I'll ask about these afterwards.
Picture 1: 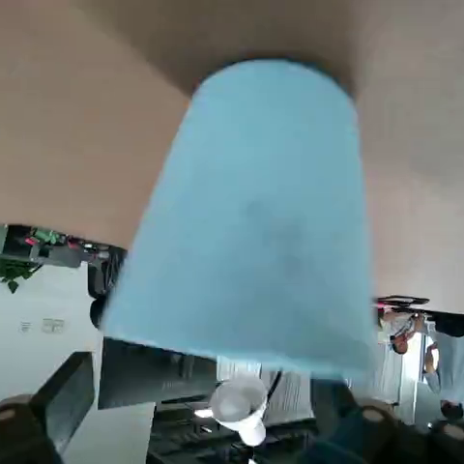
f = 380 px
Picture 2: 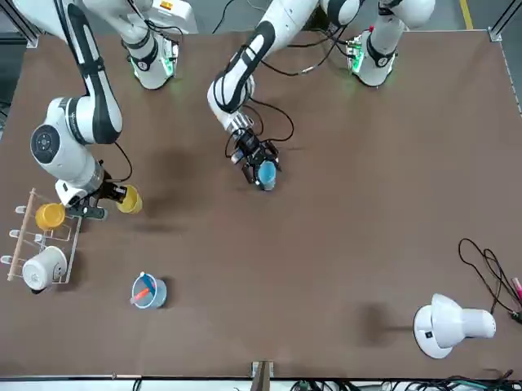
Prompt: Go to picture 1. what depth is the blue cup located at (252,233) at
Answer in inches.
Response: 3.3

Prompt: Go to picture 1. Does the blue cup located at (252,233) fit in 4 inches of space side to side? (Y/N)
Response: Y

